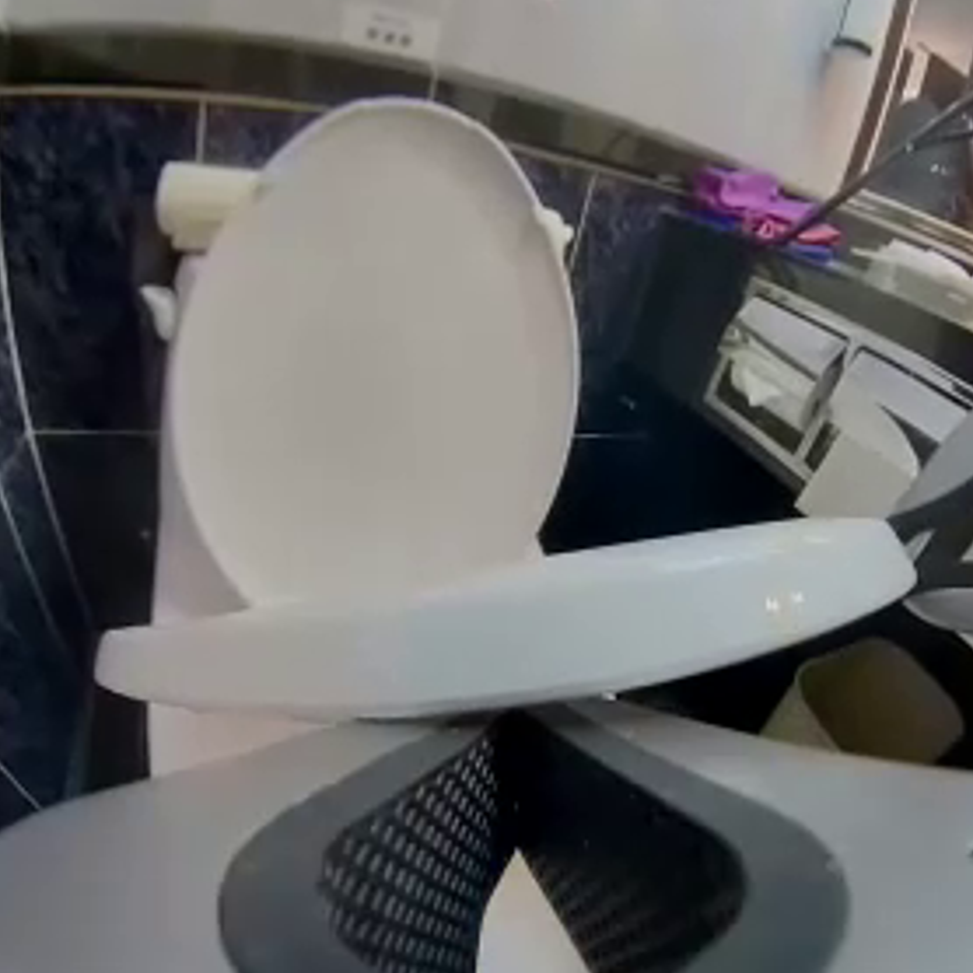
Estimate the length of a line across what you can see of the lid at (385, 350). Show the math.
True span ≈ 34.1 cm
Edge pixels: (173, 350), (575, 350)
Span in pixels = 575 - 173 = 402 px
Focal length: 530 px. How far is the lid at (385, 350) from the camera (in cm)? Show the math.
Distance from the camera = focal length · true span / span in pixels = 530 · 34.1 / 402 = 45.0 cm
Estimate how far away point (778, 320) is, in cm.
54.0
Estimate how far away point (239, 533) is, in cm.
42.0
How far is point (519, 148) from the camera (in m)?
0.592
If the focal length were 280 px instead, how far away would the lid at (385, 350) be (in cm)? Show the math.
Distance from the camera = focal length · true span / span in pixels = 280 · 34.1 / 402 = 23.8 cm
